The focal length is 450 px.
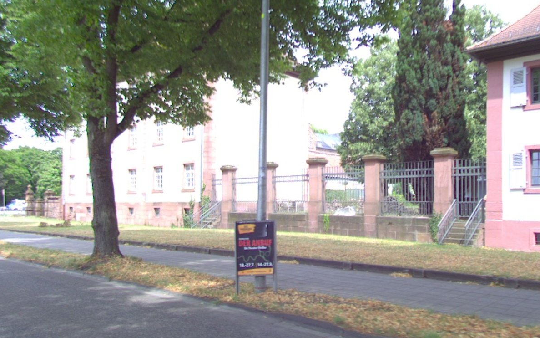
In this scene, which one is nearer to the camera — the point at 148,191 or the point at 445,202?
the point at 445,202

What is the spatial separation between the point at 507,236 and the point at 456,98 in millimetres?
6001

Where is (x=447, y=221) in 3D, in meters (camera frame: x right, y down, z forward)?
(6.91, 1.97, 17.09)

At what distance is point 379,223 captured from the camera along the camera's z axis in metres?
19.8

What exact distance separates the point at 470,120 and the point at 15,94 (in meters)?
19.4

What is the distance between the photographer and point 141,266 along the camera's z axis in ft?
34.4

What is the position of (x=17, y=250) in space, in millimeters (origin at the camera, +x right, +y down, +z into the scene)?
(-8911, 2821, 16585)

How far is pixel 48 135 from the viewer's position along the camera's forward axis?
2409 cm

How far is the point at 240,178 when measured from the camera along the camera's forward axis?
101 feet

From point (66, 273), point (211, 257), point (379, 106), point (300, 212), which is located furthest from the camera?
point (379, 106)

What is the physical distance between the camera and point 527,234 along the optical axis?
15400 millimetres

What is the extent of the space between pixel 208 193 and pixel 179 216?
11.2 feet

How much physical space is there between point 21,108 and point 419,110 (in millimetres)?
17999

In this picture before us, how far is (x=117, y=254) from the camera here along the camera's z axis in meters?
11.2

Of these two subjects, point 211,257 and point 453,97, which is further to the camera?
point 453,97

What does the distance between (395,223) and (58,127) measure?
17623 mm

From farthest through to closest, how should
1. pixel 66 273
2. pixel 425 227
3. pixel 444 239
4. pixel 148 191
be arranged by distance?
pixel 148 191 > pixel 425 227 > pixel 444 239 > pixel 66 273

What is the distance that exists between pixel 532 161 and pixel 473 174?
2162 mm

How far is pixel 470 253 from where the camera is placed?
12.6 m

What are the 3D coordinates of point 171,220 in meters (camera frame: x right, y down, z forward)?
(-6.73, 3.50, 31.68)

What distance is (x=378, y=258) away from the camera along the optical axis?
436 inches

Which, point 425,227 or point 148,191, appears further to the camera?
point 148,191

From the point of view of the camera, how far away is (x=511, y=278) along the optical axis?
25.5ft
